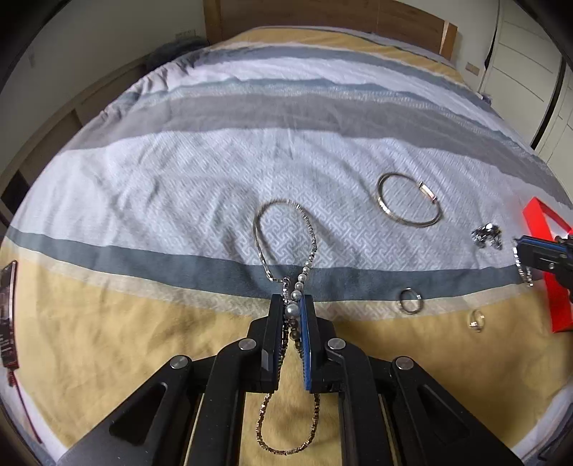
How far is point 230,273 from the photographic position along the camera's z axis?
5.49 inches

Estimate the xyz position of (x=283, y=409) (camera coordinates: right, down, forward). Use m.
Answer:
(-0.004, 0.092, 0.098)

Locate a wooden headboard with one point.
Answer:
(322,21)

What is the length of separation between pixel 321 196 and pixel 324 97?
0.845 feet

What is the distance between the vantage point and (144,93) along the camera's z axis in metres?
0.379

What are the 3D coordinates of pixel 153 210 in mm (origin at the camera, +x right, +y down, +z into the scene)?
(-119, -29, 163)

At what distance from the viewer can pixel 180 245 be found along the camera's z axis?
5.78 inches

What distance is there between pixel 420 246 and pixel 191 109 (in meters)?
0.368

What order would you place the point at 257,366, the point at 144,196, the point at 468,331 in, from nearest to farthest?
1. the point at 257,366
2. the point at 468,331
3. the point at 144,196

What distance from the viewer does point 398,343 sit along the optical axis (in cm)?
12.0

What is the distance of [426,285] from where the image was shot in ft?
0.471

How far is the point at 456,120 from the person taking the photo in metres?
0.323

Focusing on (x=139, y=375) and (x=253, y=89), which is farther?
(x=253, y=89)

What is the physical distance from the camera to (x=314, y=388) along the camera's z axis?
6.4cm

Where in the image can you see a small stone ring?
(476,319)

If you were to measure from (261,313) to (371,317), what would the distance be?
0.229 ft

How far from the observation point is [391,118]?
0.280 m

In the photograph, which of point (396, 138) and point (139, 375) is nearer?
point (139, 375)

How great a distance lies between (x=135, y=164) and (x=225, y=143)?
11.2 centimetres
